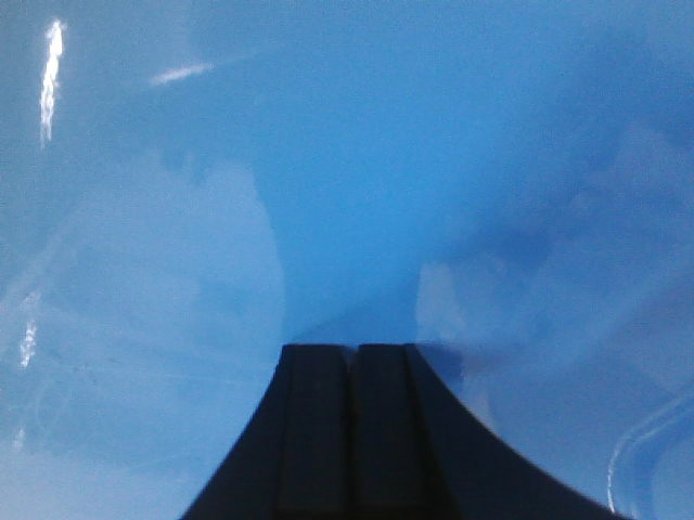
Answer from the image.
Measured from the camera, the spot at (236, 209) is 0.104 m away.
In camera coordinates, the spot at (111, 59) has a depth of 0.093 m.
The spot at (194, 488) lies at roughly 0.127 m from the camera.
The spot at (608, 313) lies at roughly 0.110 m from the camera.
